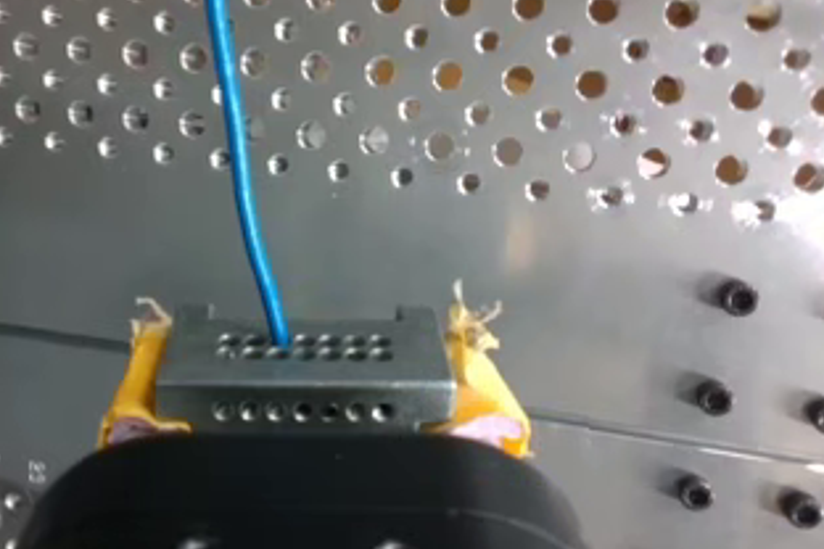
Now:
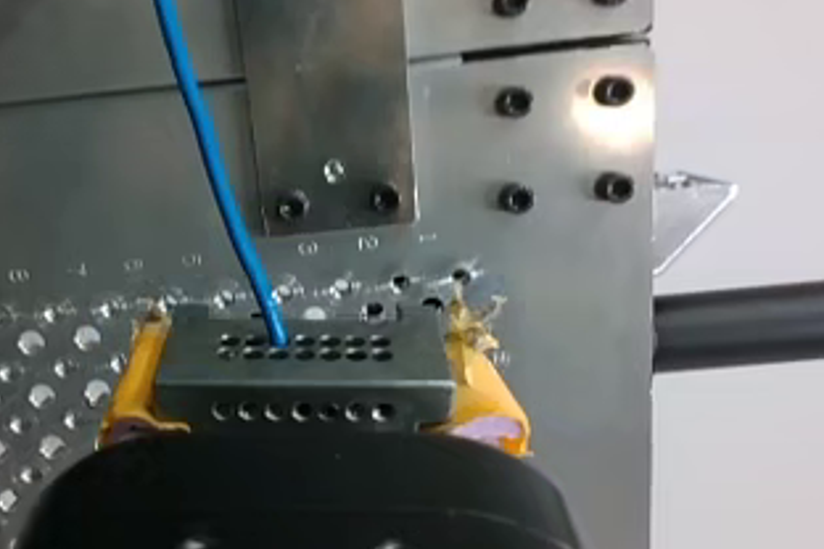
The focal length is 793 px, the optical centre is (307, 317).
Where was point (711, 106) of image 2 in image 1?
out of view
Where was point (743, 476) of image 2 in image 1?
out of view
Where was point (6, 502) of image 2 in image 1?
out of view
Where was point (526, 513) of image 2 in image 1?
on the gripper
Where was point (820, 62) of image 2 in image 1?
out of view
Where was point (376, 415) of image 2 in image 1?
moved
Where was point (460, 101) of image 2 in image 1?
out of view
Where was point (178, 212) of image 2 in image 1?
out of view
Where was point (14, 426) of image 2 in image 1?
out of view
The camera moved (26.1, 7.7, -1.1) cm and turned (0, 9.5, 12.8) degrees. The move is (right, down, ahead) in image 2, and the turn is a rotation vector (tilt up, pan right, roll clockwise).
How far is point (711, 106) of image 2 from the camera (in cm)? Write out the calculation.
In image 1: out of view, so can't triangulate
Estimated depth ≈ 28.5 cm
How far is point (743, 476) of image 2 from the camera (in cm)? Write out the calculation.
In image 1: out of view, so can't triangulate
Estimated depth ≈ 32.1 cm
